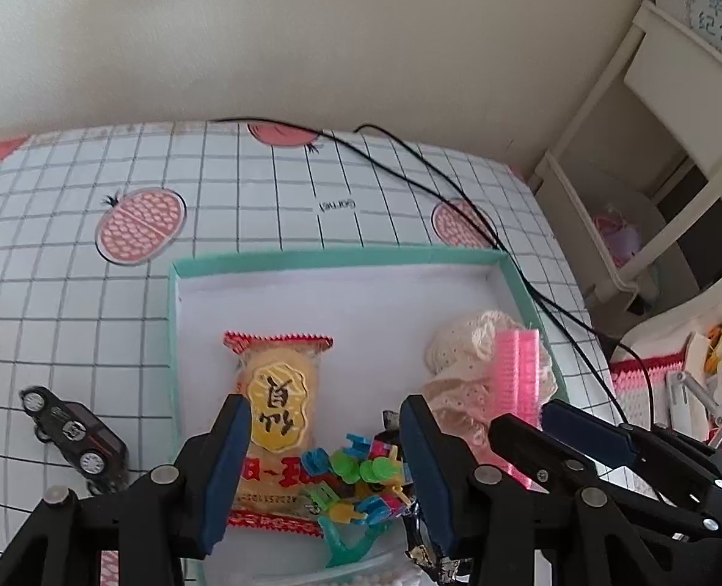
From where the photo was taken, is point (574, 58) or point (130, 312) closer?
point (130, 312)

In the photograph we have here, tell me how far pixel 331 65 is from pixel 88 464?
0.391m

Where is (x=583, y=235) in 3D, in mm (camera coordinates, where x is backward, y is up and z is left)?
(-397, 72, -272)

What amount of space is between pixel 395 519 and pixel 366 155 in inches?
11.16

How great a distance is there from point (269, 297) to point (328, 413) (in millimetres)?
76

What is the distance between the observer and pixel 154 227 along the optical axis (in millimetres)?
225

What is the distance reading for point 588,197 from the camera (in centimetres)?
49.6

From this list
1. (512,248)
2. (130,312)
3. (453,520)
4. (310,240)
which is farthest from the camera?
(512,248)

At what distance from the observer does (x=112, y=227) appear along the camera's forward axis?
0.215 meters

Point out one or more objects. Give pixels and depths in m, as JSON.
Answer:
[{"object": "table", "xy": [264, 182], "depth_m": 0.273}, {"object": "shallow green-rimmed box", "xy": [325, 259], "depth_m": 0.222}, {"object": "small dark toy car", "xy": [77, 436], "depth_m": 0.124}]

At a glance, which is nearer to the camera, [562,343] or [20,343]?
[20,343]

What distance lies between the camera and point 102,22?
0.221m

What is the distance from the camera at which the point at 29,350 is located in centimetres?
15.5

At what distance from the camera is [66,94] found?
0.873 ft

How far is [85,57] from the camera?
24.3cm

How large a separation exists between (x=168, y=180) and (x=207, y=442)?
0.764 feet

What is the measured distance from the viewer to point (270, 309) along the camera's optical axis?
21.4 centimetres

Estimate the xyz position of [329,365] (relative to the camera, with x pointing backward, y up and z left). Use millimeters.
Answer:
(-209, -41, 18)
